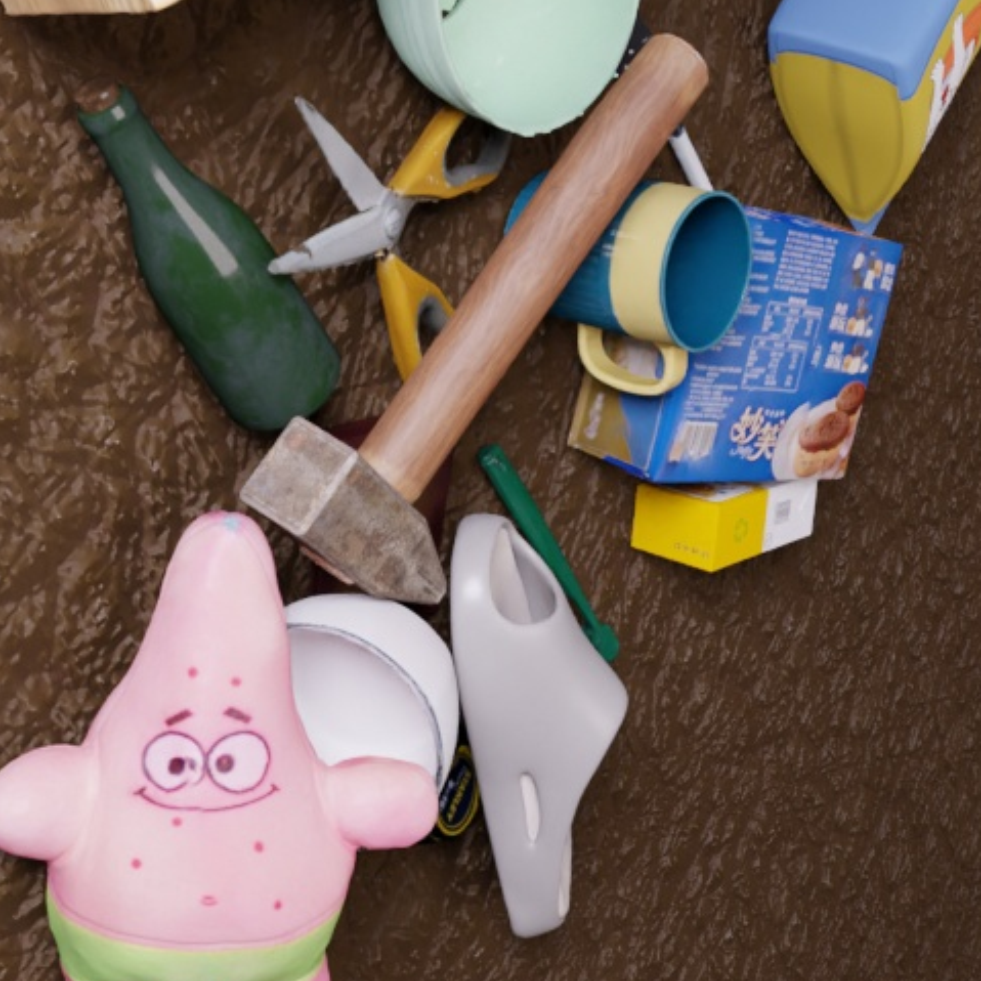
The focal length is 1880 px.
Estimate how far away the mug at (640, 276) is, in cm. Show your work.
Endpoints: (726, 192), (596, 379)
Actual size ≈ 11.9 cm
Apparent size = √((726 - 596)² + (379 - 192)²) = 228 px
Depth = focal length × actual size / apparent size = 1880 × 11.9 / 228 = 98.1 cm
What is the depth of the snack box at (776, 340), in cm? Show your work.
Endpoints: (764, 208), (694, 483)
Actual size ≈ 16.8 cm
Apparent size = √((764 - 694)² + (483 - 208)²) = 284 px
Depth = focal length × actual size / apparent size = 1880 × 16.8 / 284 = 111.2 cm
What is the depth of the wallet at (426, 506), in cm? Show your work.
Endpoints: (374, 415), (354, 592)
Actual size ≈ 8.8 cm
Apparent size = √((374 - 354)² + (592 - 415)²) = 178 px
Depth = focal length × actual size / apparent size = 1880 × 8.8 / 178 = 92.9 cm
